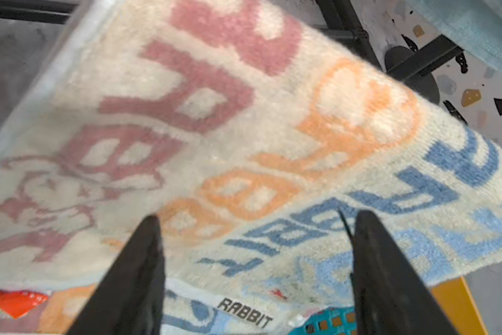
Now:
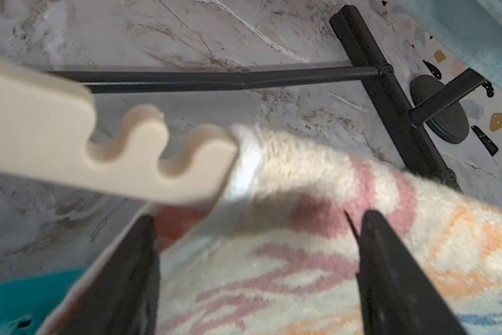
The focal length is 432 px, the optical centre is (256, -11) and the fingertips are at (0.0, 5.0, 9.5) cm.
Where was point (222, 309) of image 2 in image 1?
[135, 148]
